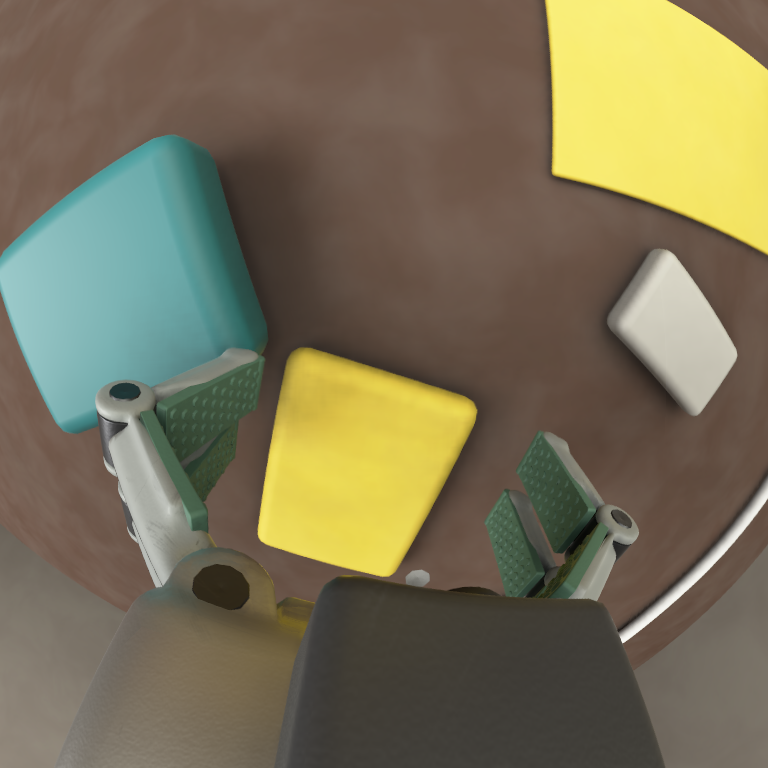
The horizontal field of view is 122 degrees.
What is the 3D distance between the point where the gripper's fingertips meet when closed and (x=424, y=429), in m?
0.030

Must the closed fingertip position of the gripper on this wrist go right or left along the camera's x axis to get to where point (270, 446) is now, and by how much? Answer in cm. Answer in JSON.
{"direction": "left", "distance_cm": 5.6}

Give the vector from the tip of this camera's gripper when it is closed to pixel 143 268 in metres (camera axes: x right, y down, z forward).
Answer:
(-0.082, -0.064, -0.034)

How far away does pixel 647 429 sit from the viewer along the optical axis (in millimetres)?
171

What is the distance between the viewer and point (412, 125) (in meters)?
0.122

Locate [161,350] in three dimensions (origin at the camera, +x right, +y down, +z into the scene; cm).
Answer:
(-8.1, -1.2, 11.3)

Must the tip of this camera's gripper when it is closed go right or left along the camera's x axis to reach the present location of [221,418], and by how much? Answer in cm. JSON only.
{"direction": "left", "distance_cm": 4.7}

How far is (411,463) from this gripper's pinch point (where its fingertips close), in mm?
36

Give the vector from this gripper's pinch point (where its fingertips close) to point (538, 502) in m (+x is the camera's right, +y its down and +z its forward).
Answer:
(0.056, 0.018, -0.019)

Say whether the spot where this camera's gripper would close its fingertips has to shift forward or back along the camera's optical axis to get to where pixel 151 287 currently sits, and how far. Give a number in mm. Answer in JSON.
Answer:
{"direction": "back", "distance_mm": 31}

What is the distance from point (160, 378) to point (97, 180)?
8.0cm

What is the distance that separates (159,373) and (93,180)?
80mm

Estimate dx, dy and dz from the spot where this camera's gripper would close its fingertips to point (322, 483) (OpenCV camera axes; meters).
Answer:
(-0.029, 0.025, 0.038)

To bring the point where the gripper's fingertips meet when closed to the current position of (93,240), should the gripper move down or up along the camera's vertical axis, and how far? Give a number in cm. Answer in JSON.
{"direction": "up", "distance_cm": 7.6}

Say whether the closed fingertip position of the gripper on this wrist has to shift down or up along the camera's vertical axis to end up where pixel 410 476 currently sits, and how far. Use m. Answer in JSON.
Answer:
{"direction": "down", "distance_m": 0.020}

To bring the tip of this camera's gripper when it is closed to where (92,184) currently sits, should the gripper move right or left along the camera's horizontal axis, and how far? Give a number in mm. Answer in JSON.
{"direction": "left", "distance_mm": 104}

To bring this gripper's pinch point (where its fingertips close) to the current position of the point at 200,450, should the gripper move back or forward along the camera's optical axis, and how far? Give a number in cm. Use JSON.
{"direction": "back", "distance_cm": 2.8}

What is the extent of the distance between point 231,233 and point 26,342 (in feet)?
0.358

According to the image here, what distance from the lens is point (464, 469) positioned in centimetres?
18.5

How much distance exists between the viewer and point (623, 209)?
128 millimetres
